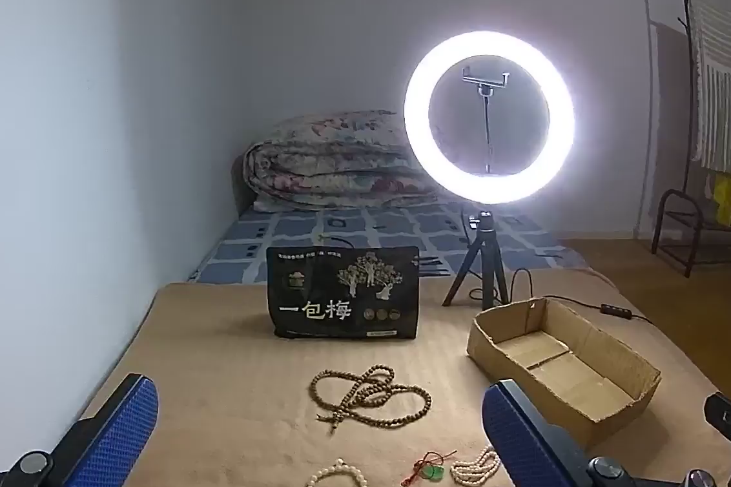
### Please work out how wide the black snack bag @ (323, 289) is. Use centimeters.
14.3 cm

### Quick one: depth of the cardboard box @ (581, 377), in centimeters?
46.8 cm

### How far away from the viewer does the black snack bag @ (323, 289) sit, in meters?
0.618 m

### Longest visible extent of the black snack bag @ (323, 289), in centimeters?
23.5 cm

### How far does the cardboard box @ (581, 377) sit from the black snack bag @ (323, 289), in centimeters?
42.1 cm

